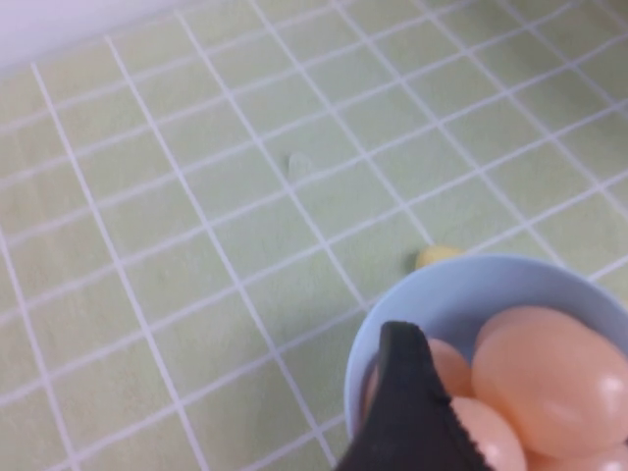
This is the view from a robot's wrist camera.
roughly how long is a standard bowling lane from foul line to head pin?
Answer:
It's about 18.3 m, or 60 feet.
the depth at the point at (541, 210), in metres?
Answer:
~0.322 m.
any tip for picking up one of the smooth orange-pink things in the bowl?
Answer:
grip gently, don't squeeze hard
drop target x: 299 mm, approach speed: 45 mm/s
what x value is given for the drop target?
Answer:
The drop target x is 299 mm.
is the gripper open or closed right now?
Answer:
Can't tell for sure, only one dark finger-like part is clearly visible.
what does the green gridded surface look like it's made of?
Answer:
tiles with pale grout lines
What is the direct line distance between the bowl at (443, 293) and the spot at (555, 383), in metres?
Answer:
~0.062 m.
